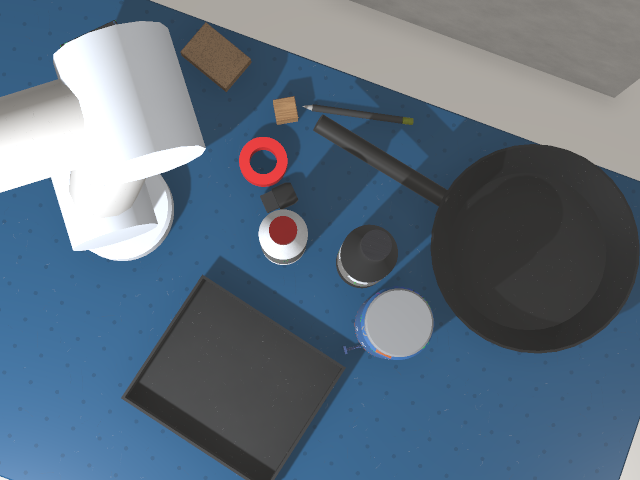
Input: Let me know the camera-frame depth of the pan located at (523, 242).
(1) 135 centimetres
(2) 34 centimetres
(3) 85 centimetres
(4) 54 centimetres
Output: 1
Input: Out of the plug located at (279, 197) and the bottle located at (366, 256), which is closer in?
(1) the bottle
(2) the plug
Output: 1
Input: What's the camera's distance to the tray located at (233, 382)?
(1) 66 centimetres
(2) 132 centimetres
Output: 2
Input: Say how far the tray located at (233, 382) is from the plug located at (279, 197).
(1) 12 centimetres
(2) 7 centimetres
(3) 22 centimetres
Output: 3
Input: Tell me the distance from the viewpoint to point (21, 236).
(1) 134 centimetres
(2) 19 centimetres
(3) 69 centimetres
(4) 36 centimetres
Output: 1
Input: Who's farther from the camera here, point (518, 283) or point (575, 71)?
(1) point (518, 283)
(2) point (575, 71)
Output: 2
